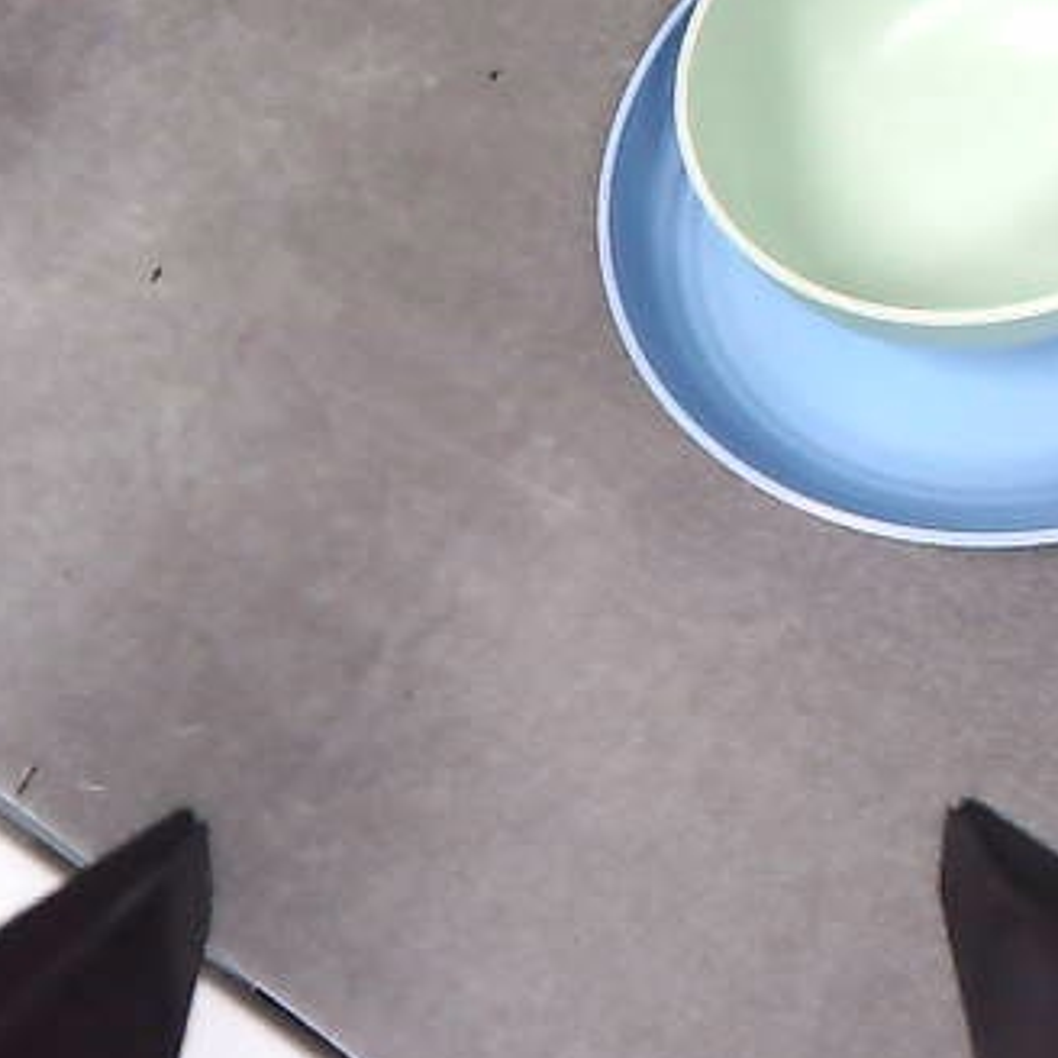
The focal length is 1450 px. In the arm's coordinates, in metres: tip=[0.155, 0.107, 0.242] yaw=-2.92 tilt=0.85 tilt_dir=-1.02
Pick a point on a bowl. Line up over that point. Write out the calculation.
Bowl: pixel (982, 59)
Spot straight below the gripper: (921, 1046)
Error right in the picture ≈ 0.040 m
Error up in the picture ≈ 0.244 m
Picture right, in the arm's axes = (cos(yaw), sin(yaw)) = (cos(-2.92), sin(-2.92)) = (-0.976, -0.220)
Picture up, in the arm's axes = (-sin(yaw), cos(yaw)) = (0.220, -0.976)
Move = error right × picture right + error up × picture up = 0.040 × (-0.976, -0.220) + 0.244 × (0.220, -0.976) = (0.015, -0.247) m
Goal = tip + move = (0.155, 0.107) + (0.015, -0.247) = (0.170, -0.140) m
Distance to move = √(0.015² + (-0.247)²) = 0.247 m
Lined up to begin with (within 0.02 m)? 0.247 ≥ 0.02, so no
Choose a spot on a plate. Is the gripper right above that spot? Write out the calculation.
Plate: pixel (1033, 430)
Spot straight below the gripper: (921, 1046)
Error right in the picture ≈ 0.040 m
Error up in the picture ≈ 0.139 m
Picture right, in the arm's axes = (cos(yaw), sin(yaw)) = (cos(-2.92), sin(-2.92)) = (-0.976, -0.220)
Picture up, in the arm's axes = (-sin(yaw), cos(yaw)) = (0.220, -0.976)
Move = error right × picture right + error up × picture up = 0.040 × (-0.976, -0.220) + 0.139 × (0.220, -0.976) = (-0.008, -0.144) m
Goal = tip + move = (0.155, 0.107) + (-0.008, -0.144) = (0.147, -0.037) m
Distance to move = √((-0.008)² + (-0.144)²) = 0.144 m
Lined up (within 0.02 m)? 0.144 ≥ 0.02, so no
